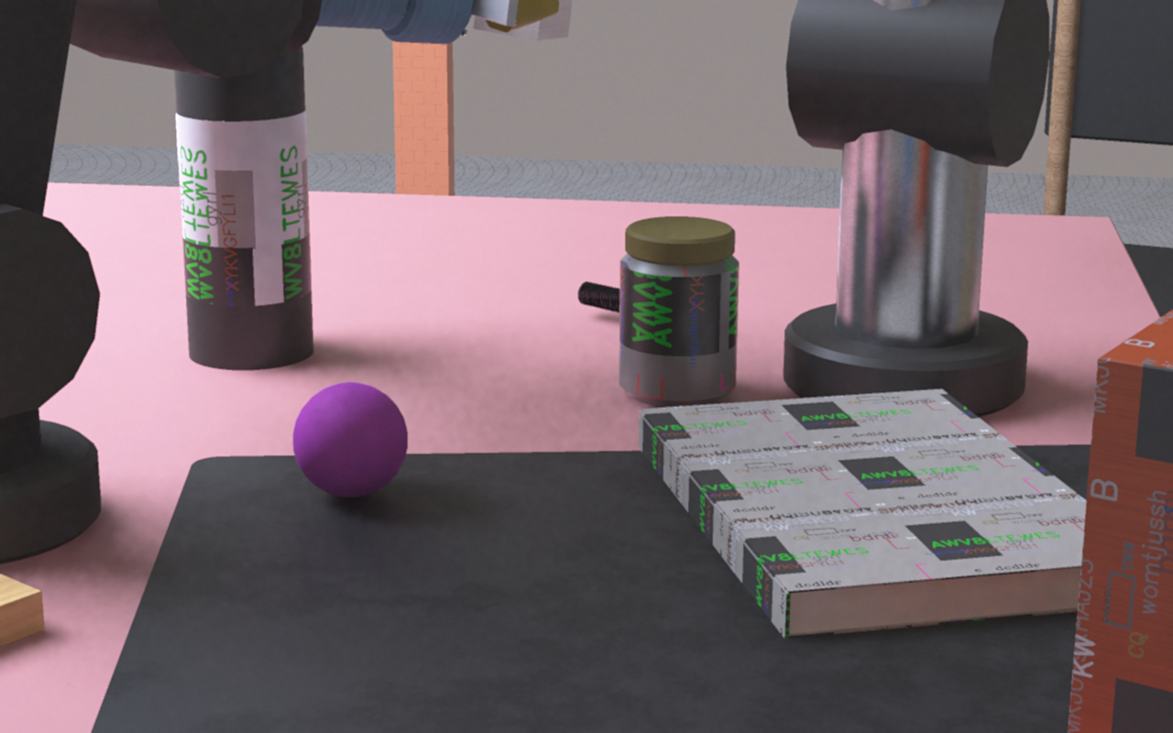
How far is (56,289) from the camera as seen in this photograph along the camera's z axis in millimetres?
946

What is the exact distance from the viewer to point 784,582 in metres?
0.873

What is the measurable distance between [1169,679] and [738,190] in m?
4.468

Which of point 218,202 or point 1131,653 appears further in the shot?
point 218,202

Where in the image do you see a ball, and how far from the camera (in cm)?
(350, 440), 99.7 cm

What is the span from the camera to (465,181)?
525.3cm

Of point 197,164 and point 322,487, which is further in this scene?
point 197,164

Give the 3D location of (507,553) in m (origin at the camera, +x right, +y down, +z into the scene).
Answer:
(-0.037, 0.087, 0.958)

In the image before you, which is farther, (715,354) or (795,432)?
(715,354)

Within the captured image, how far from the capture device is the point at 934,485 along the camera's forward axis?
3.239ft

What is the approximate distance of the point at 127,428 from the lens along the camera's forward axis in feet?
3.724

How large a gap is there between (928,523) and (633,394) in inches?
10.93

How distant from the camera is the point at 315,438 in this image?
3.281ft

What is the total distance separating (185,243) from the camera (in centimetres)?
123.7

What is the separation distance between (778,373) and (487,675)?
1.475 ft

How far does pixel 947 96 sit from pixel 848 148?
7.8 centimetres

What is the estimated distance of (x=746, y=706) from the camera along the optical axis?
2.653 ft

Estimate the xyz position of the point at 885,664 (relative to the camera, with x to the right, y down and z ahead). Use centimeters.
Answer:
(12.2, 12.2, 84.6)
